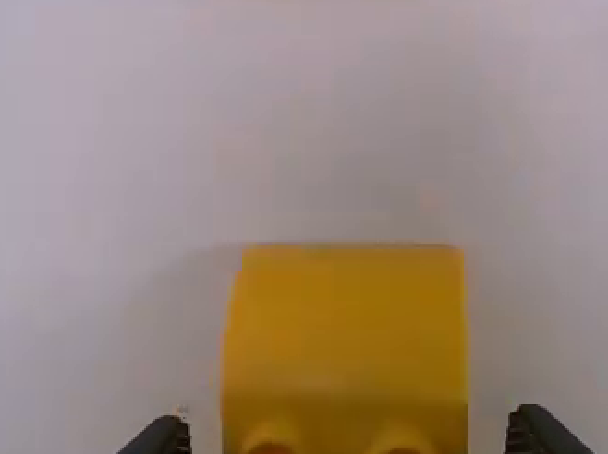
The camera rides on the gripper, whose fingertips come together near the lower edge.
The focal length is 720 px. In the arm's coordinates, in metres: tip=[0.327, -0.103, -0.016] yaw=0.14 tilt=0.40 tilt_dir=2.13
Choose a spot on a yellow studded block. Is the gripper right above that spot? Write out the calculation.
Yellow studded block: at (346, 349)
Where the gripper would land: (350, 451)
Error right in the image: about 0.000 m
Error up in the image: about 0.015 m
Image right, in the arm's axes = (cos(yaw), sin(yaw)) = (cos(0.14), sin(0.14)) = (0.990, 0.140)
Image up, in the arm's axes = (-sin(yaw), cos(yaw)) = (-0.140, 0.990)
Move = error right * image right + error up * image up = 0.000 * (0.990, 0.140) + 0.015 * (-0.140, 0.990) = (-0.002, 0.015) m
New position = tip + move = (0.327, -0.103) + (-0.002, 0.015) = (0.325, -0.088) m
Length of the move = sqrt((-0.002)^2 + 0.015^2) = 0.015 m
Lined up (within 0.02 m)? 0.015 < 0.02, so yes
